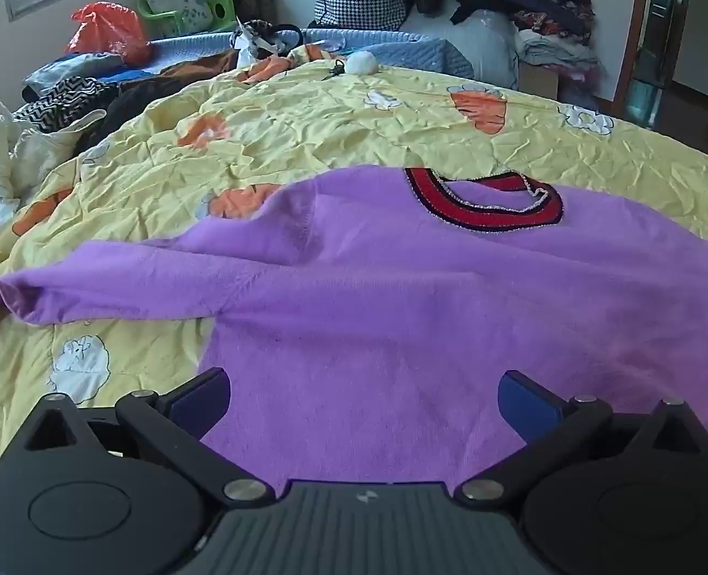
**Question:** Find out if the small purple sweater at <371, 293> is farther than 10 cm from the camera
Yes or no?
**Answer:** Yes

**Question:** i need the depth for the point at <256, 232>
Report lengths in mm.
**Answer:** 338 mm.

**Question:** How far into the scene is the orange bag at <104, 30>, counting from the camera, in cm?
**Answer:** Looks like 99.3 cm.

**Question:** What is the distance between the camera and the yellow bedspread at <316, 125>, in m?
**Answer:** That's 0.509 m.

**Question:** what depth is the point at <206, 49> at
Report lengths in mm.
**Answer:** Close to 1024 mm.

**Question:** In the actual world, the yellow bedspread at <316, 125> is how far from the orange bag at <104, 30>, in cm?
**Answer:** About 116.3 cm, straight-line.

